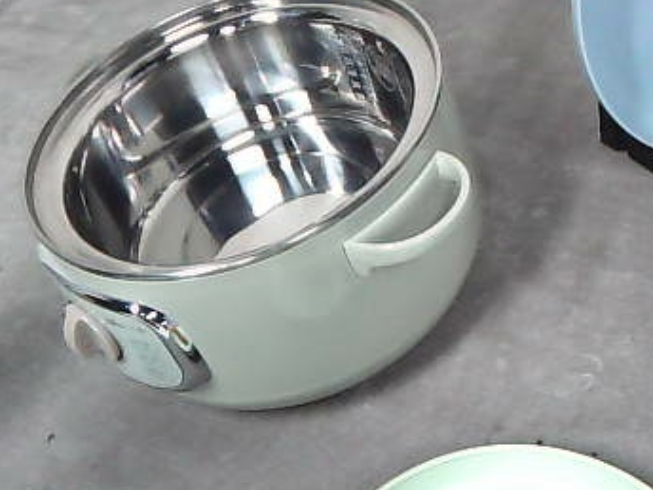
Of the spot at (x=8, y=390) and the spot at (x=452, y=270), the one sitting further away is the spot at (x=8, y=390).
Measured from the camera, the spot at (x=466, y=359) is 48.2cm away.
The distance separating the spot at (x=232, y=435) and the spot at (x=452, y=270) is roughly 16.1cm.
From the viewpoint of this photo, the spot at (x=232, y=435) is 49.4cm away.
